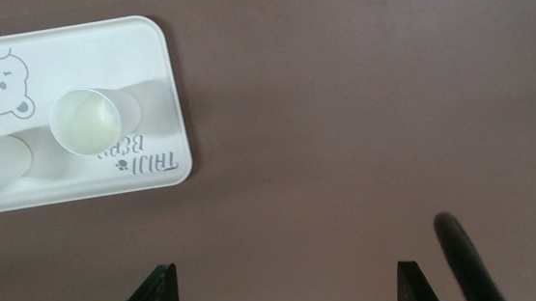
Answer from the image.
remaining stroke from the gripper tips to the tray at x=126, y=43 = 0.324 metres.
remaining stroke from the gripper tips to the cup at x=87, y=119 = 0.310 metres.
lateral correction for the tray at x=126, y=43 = Left.
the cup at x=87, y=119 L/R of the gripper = Left.
